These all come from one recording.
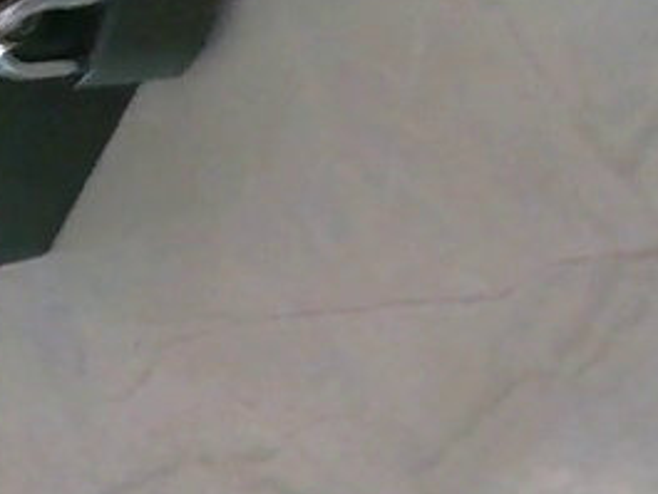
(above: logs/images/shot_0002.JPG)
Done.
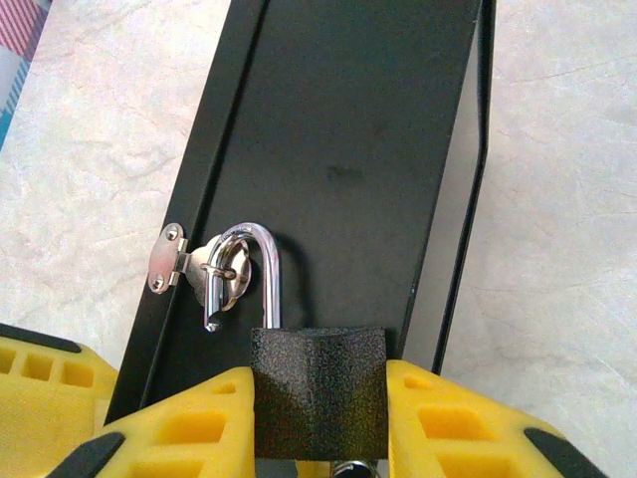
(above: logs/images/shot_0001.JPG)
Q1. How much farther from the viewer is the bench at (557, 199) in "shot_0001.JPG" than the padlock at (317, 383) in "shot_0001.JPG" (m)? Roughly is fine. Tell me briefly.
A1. The gap is 0.15 m.

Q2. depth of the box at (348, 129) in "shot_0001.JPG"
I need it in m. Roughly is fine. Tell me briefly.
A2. 0.12 m.

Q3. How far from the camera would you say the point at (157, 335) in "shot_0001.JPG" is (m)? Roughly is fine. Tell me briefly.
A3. It's roughly 0.12 m from the lens.

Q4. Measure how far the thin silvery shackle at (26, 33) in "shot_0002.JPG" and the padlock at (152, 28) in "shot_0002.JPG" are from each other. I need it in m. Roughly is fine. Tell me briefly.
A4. The distance is about 0.03 m.

